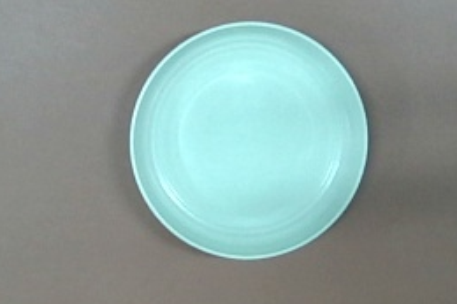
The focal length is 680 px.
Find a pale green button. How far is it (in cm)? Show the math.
Pixel: (248, 129)
Edges: (130, 141), (366, 141)
Size in the image = 366 − 130 = 236 px
Actual size ≈ 18.3 cm
Distance = focal length × actual size / size in the image = 680 × 18.3 / 236 = 52.7 cm
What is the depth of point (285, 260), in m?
0.559
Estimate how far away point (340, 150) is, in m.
0.538
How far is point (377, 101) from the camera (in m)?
0.541
